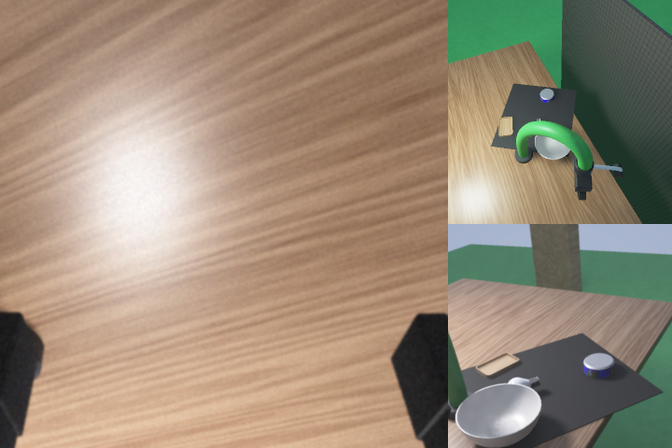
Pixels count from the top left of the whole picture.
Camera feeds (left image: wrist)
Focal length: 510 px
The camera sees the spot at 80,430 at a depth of 22.3 inches.
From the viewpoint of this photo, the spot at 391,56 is 10.1 inches away.
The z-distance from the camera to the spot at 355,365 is 19.7 inches.
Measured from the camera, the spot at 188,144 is 11.1 inches away.
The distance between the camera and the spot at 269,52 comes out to 9.7 inches.
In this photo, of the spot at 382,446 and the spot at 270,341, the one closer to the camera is the spot at 270,341.
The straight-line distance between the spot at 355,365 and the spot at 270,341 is 4.0 inches.
